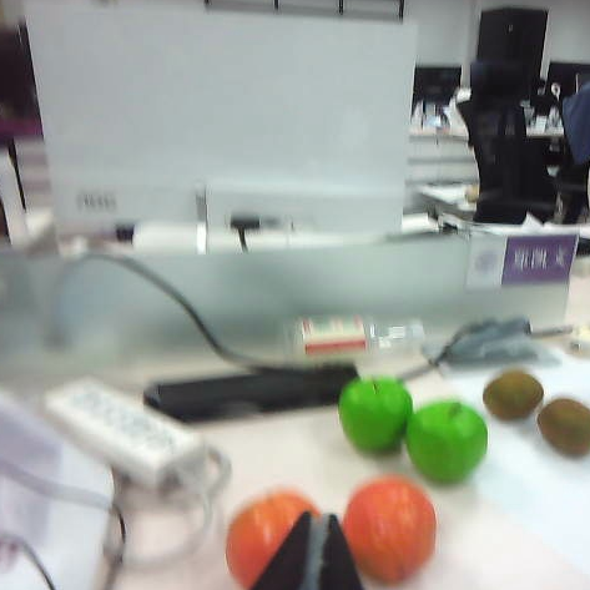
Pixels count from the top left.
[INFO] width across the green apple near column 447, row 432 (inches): 3
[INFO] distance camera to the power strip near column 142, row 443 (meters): 0.53
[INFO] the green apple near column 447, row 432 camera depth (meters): 0.53
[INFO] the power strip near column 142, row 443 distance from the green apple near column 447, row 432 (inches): 11
